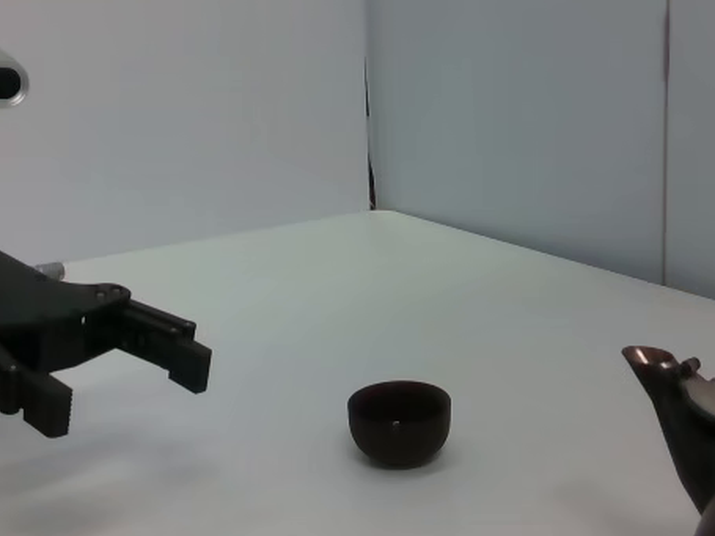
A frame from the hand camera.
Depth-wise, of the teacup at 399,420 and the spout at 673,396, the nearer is the spout.
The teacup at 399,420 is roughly 4.8 cm across.
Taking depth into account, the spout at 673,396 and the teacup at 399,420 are 17.8 cm apart.
